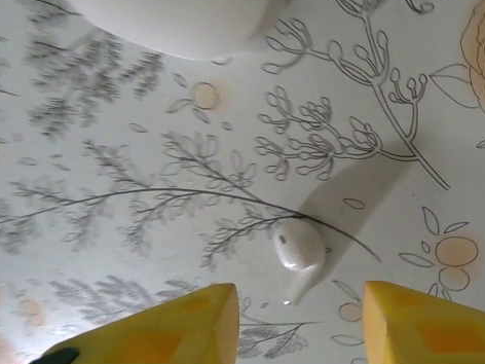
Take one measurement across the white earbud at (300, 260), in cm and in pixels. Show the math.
True size ~ 1.4 cm
Edges: (282, 264), (325, 256)
Size in pixels = sqrt((325 - 282)**2 + (264 - 256)**2) = 44 px
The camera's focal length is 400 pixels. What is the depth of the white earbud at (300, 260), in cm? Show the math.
Depth = focal length * true size / size in pixels = 400 * 1.4 / 44 = 12.7 cm
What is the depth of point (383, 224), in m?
0.129
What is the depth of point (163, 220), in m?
0.146
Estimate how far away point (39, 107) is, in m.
0.143
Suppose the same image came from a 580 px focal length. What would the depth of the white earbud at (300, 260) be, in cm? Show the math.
Depth = focal length * true size / size in pixels = 580 * 1.4 / 44 = 18.5 cm
